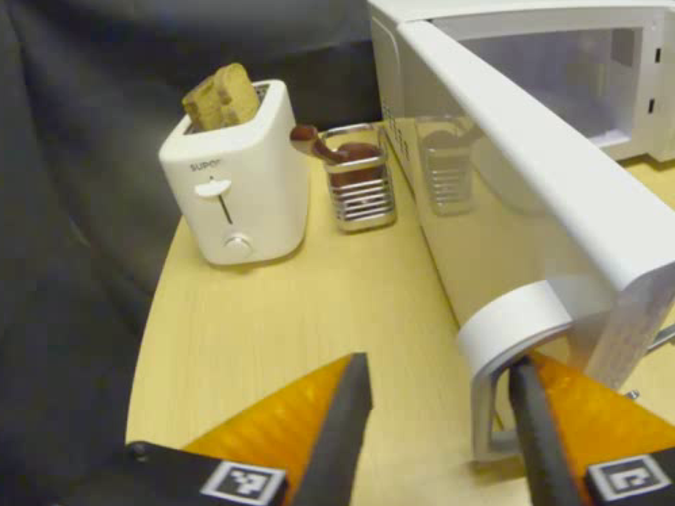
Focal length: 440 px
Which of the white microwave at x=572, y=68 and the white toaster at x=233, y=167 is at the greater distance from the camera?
white microwave
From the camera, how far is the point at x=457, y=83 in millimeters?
214
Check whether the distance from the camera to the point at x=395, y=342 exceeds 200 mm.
Yes
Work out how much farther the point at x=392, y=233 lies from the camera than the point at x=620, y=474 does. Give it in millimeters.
458
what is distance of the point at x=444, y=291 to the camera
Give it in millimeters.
435
